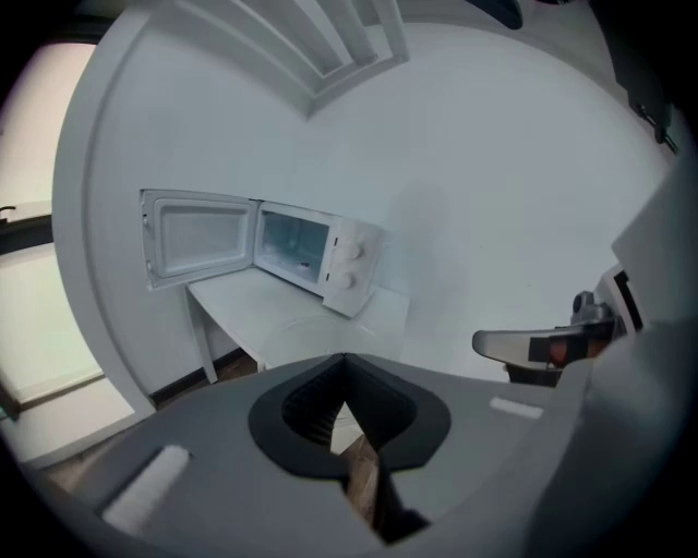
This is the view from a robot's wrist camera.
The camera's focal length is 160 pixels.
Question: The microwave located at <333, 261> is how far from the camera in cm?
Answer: 41.0

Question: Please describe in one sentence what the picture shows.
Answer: A wide-angle view past a grey and black gripper shows a white microwave with its door open, standing on a white table against a pale wall.

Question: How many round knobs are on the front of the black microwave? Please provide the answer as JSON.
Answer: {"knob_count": 2, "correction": "The microwave is white, not black."}

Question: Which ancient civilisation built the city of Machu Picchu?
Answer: The Inca civilisation

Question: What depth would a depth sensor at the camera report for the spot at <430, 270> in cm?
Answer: 64.4

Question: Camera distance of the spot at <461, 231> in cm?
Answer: 56.4

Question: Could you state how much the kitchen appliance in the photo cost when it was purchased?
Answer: The purchase price cannot be determined from the photo.

